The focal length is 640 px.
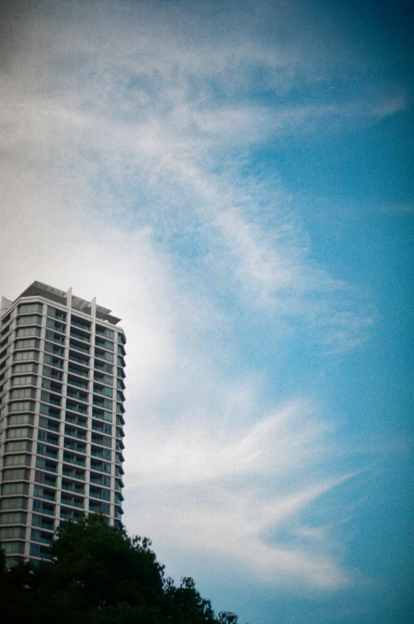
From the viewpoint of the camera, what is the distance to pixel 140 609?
44531mm

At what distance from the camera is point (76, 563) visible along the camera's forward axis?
49.6m

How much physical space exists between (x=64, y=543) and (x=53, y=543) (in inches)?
53.6

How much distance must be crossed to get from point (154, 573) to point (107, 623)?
40.5 feet

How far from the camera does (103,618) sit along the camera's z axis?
4381cm

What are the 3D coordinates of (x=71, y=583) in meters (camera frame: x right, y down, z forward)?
(-10.19, 20.54, 48.28)

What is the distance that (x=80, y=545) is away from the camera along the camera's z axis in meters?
51.9

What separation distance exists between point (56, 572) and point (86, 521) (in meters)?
7.37

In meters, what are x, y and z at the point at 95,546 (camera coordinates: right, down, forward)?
(-8.89, 18.76, 51.12)

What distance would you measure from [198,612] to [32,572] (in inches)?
559

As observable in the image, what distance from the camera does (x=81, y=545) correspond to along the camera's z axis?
5194cm

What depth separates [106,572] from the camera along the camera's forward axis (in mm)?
49750

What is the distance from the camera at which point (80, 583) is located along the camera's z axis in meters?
49.8

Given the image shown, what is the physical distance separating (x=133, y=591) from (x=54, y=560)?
8.53 m

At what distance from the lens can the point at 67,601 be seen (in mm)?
45906

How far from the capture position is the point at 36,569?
52.0 m

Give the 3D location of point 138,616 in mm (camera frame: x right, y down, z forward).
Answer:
(-4710, 21003, 44094)
